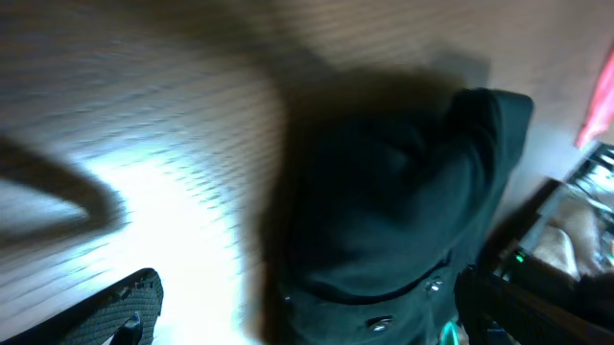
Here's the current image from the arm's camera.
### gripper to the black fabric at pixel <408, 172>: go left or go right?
right

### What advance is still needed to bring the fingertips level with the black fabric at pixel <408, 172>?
4 cm

